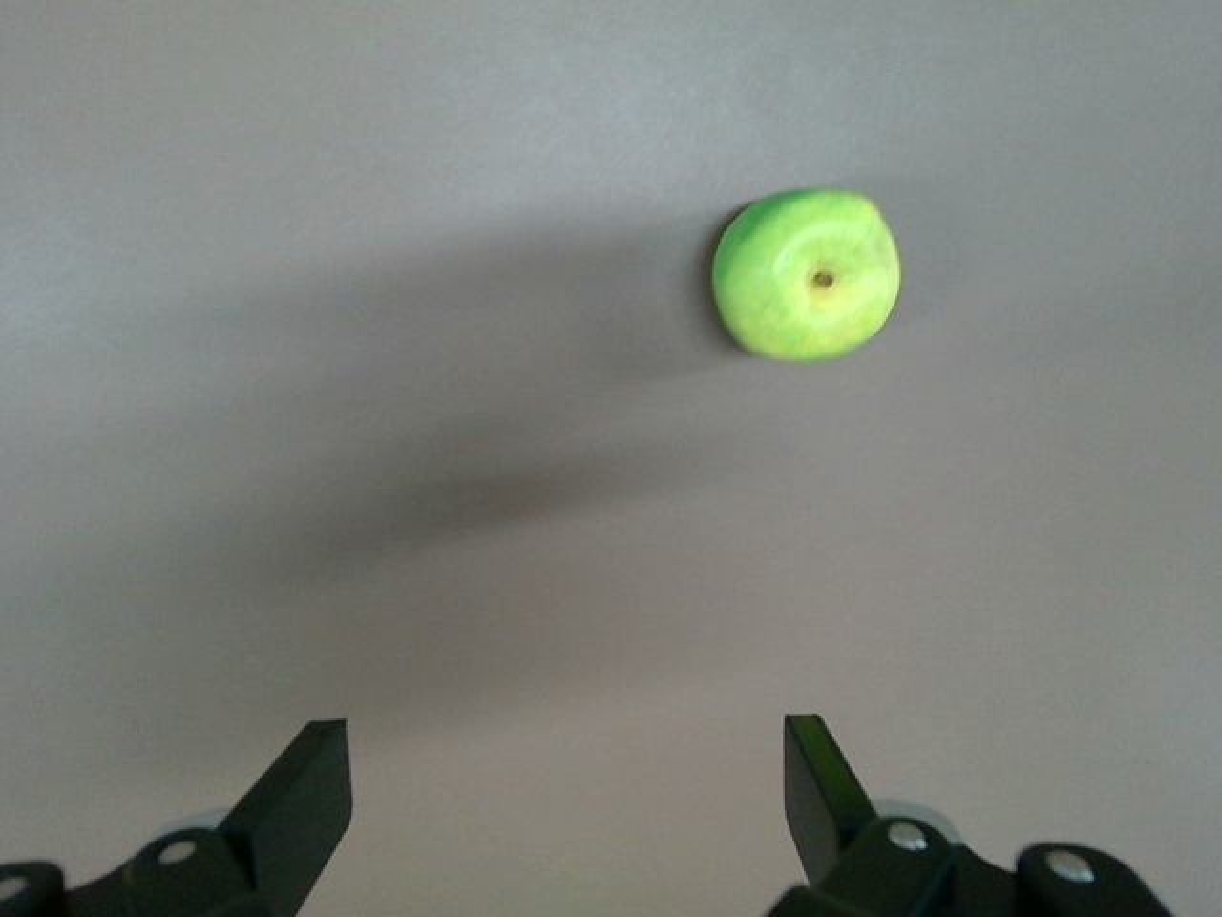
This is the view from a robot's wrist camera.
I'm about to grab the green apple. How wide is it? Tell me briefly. Just about 0.08 m.
